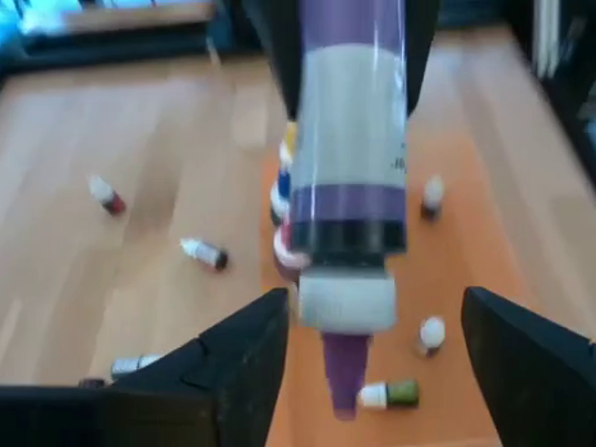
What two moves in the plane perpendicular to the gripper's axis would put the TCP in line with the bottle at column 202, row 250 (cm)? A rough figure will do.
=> Move 13 centimetres to the left and 9 centimetres down.
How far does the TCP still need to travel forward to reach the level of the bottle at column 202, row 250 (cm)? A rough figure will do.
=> 26 centimetres ahead.
